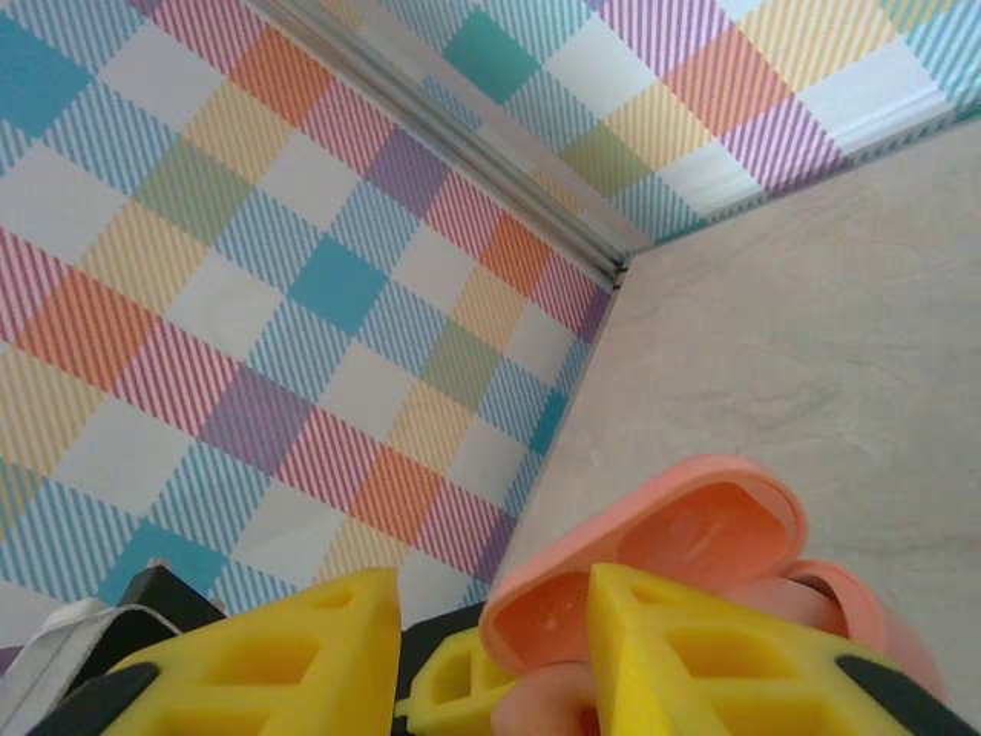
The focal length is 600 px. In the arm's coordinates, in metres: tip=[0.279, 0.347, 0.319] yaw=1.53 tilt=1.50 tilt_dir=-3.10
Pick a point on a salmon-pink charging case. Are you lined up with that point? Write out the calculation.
Salmon-pink charging case: at (713, 525)
Going straight down, the gripper lands: below the image
Offset right in the image ≈ 0.029 m
Offset up in the image ≈ 0.006 m
Image right, in the arm's axes = (cos(yaw), sin(yaw)) = (cos(1.53), sin(1.53)) = (0.041, 0.999)
Image up, in the arm's axes = (-sin(yaw), cos(yaw)) = (-0.999, 0.041)
Move = offset right × image right + offset up × image up = 0.029 × (0.041, 0.999) + 0.006 × (-0.999, 0.041) = (-0.005, 0.029) m
Goal = tip + move = (0.279, 0.347) + (-0.005, 0.029) = (0.274, 0.376) m
Distance to move = √((-0.005)² + 0.029²) = 0.029 m
Lined up (within 0.02 m)? 0.029 ≥ 0.02, so no
